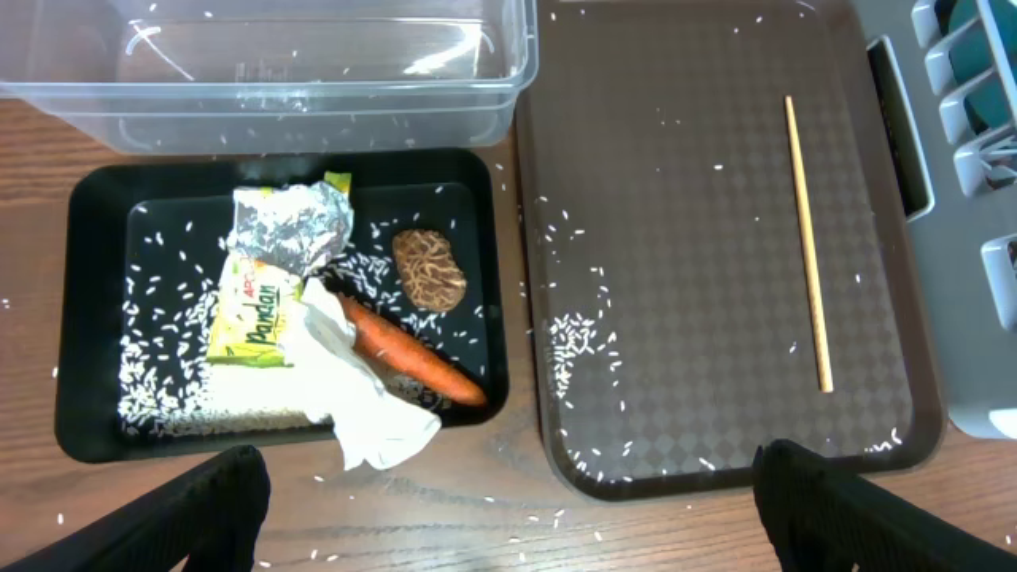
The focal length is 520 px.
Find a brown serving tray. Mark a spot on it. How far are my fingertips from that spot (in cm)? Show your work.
Where the fingertips would meet: pixel (507, 469), depth ≈ 9.5 cm
Brown serving tray: pixel (658, 183), depth ≈ 40.3 cm
Ahead = object depth - fingertip depth = 40.3 - 9.5 = 30.8 cm
Right of the fingertips ≈ 11.5 cm
Down from the fingertips ≈ -11.4 cm
Straight-line distance = sqrt(ahead^2 + right^2 + down^2) = sqrt(30.8^2 + 11.5^2 + (-11.4)^2) = 34.8 cm
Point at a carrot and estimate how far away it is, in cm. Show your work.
Location: (386, 343)
Opposite edges: (354, 326), (483, 404)
Span in pixels = sqrt((483 - 354)^2 + (404 - 326)^2) = 151 px
Physical span ≈ 9.9 cm
Distance = focal length * physical span / span in pixels = 520 * 9.9 / 151 = 34.1 cm
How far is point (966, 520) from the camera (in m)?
0.38
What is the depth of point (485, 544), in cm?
34.6
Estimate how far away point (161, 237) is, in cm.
36.3
